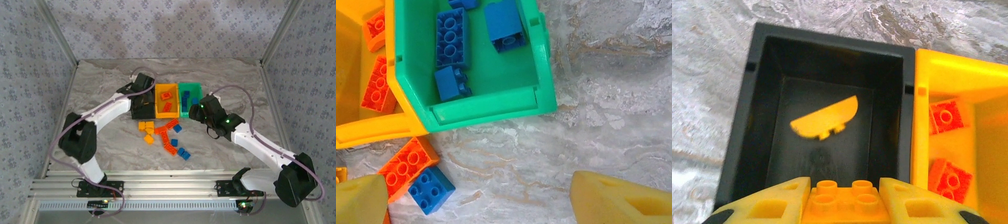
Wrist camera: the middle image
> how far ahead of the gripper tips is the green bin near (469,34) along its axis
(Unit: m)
0.203 m
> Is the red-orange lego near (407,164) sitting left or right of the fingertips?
left
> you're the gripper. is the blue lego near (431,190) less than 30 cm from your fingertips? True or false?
true
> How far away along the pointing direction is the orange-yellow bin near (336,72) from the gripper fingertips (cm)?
19.8 cm
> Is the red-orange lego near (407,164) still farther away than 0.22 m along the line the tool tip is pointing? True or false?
false
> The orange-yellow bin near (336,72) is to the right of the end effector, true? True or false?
false
